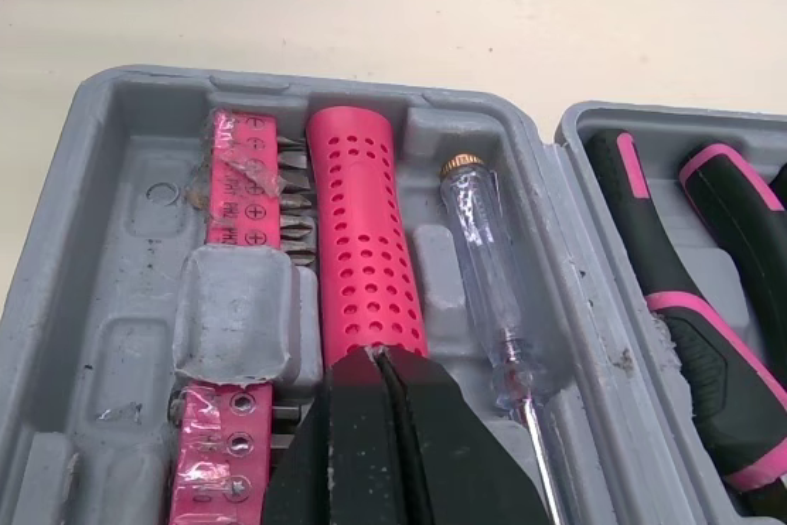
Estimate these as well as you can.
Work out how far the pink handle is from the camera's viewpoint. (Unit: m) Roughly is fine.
0.12 m.

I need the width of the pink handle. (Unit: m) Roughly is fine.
0.02 m.

